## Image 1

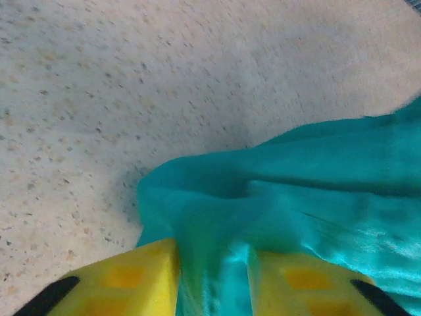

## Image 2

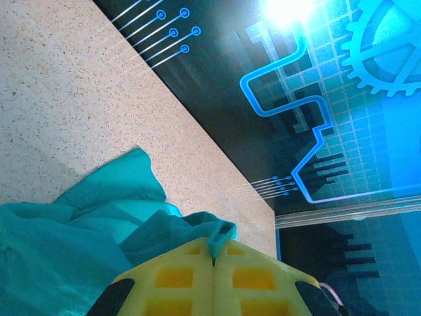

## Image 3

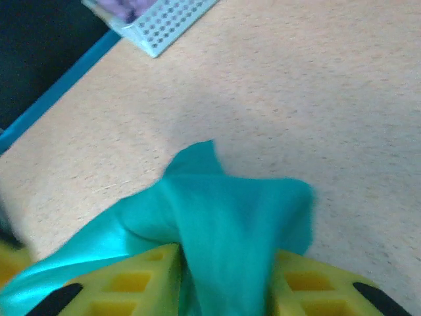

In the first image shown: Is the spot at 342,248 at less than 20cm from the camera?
yes

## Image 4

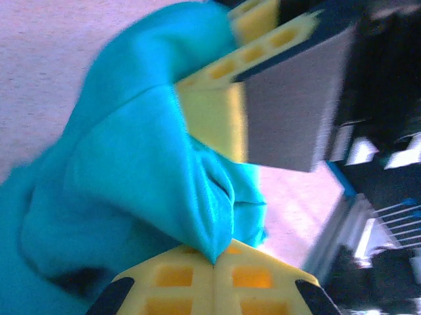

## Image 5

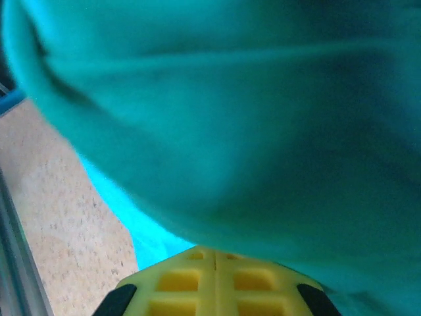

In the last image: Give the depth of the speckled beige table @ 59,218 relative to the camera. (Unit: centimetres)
31.1cm

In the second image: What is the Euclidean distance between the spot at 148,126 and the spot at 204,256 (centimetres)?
43.0cm

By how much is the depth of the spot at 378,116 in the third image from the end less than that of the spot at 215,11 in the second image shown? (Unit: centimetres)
12.2cm

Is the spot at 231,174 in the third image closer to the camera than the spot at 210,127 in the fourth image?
no

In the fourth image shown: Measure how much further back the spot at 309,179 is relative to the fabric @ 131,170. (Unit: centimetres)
48.6cm

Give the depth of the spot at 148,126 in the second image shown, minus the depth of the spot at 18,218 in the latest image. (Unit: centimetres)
15.3cm

